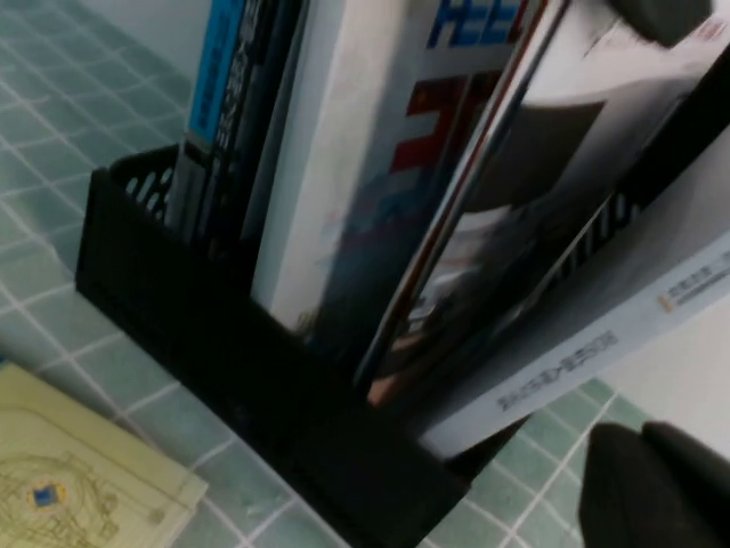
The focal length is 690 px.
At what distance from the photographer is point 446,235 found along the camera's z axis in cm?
28.0

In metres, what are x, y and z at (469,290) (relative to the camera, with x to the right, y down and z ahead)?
(0.055, 0.004, 0.341)

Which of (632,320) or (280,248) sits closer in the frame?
(632,320)

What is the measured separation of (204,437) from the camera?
380 mm

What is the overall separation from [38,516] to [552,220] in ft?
0.923

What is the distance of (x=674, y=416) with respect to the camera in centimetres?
48.8

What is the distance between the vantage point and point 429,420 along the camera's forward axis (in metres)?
0.329

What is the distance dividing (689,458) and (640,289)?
0.524 feet

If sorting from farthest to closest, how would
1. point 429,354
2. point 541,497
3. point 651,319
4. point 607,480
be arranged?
point 541,497 → point 429,354 → point 651,319 → point 607,480

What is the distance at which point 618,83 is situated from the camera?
0.288 meters

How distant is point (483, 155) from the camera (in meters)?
0.256

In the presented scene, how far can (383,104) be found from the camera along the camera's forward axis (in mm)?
285

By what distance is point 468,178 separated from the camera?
0.862 feet

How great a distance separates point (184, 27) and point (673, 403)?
519 millimetres

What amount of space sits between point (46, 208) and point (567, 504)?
395 millimetres

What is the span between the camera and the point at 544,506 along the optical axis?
1.426 ft

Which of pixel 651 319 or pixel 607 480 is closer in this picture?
pixel 607 480

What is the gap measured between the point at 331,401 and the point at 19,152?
322 millimetres

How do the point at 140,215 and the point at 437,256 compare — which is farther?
the point at 140,215

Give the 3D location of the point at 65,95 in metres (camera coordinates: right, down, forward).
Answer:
(-0.241, -0.155, 0.575)

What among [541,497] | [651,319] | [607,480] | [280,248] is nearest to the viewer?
[607,480]

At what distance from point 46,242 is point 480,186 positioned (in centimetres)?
30.5

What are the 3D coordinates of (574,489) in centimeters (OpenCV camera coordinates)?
(14.2, 13.6, 45.6)
